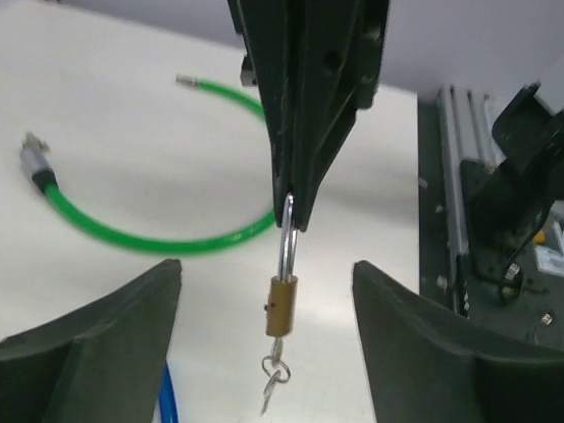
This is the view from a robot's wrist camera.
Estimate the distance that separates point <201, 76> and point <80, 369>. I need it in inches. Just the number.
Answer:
22.6
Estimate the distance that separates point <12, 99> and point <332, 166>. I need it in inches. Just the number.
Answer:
16.1
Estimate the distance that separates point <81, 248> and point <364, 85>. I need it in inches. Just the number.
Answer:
11.4
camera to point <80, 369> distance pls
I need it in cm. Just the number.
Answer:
7.1
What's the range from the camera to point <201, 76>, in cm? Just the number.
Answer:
59.0
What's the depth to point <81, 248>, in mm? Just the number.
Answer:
357
